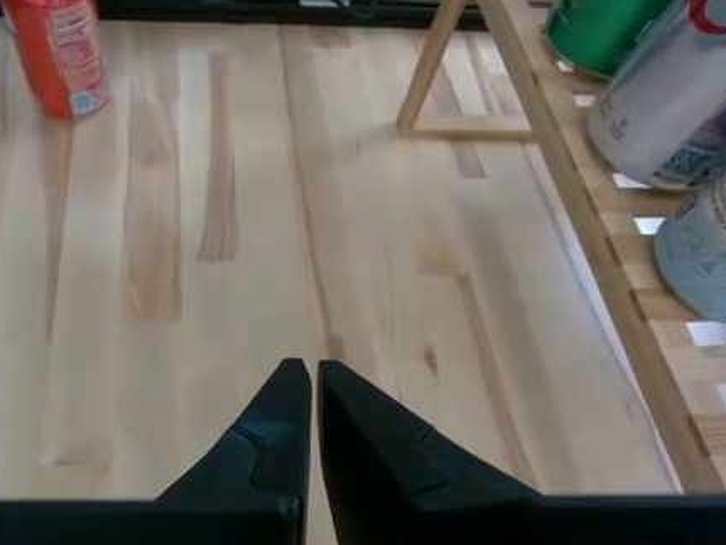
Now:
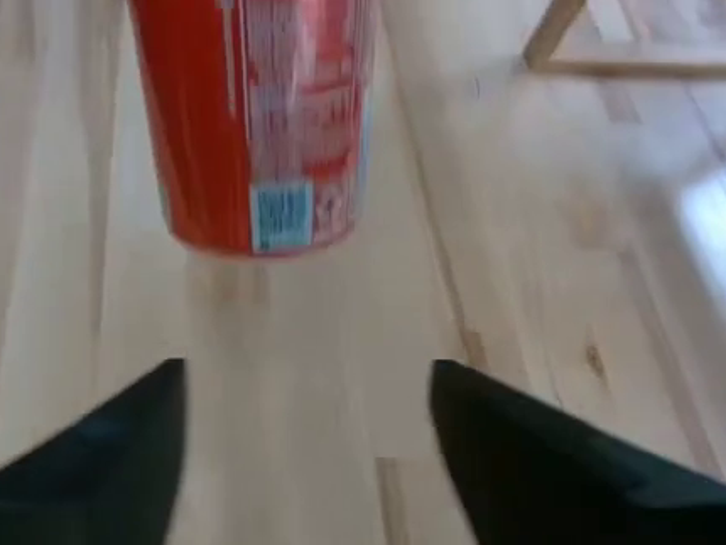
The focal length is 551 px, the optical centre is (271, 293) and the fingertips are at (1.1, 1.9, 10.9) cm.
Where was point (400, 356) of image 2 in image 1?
[279, 354]
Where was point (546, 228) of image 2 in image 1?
[402, 258]
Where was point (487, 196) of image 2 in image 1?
[357, 234]
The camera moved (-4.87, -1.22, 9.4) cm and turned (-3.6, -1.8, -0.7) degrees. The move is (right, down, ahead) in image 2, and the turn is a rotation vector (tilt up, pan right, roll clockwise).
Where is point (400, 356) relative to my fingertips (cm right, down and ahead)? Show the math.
Same point in image 1: (279, 354)
Lens distortion: small
Corrected for the turn = (279, 354) rotated by (3.6, 1.8, 0.7) degrees = (296, 319)
Disparity in x = 296 - 400 = -104 px
Pixels from centre = 296 - 271 = 25 px
Depth = (focal length * move right - pixels from centre * move ahead) / disparity = (551 * (-4.87) - 25 * 9.4) / (-104) = (-2683.37 - 235) / (-104) = -2918.37 / (-104) = 28.1 cm
Right of the camera = (x - centre x) * depth / focal length = (400 - 271) * 28.1 / 551 = 6.6 cm
Down from the camera = (y - centre y) * depth / focal length = (356 - 293) * 28.1 / 551 = 3.2 cm
Offset = (right, down, depth) - fingertips = (6.6, 3.2, 28.1) - (1.1, 1.9, 10.9) = (5.5, 1.3, 17.2) cm
Is that point where the fingertips would close? no
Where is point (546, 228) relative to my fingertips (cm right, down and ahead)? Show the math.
Same point in image 1: (402, 258)
Lens distortion: small
Corrected for the turn = (402, 258) rotated by (3.6, 1.8, 0.7) degrees = (422, 224)
Disparity in x = 422 - 546 = -124 px
Pixels from centre = 422 - 271 = 151 px
Depth = (focal length * move right - pixels from centre * move ahead) / disparity = (551 * (-4.87) - 151 * 9.4) / (-124) = (-2683.37 - 1419.4) / (-124) = -4102.77 / (-124) = 33.1 cm
Right of the camera ~ 16.7 cm
Down from the camera ~ -4.0 cm
Offset = (right, down, depth) - fingertips = (16.7, -4.0, 33.1) - (1.1, 1.9, 10.9) = (15.6, -5.9, 22.2) cm
Is that point where the fingertips would close? no
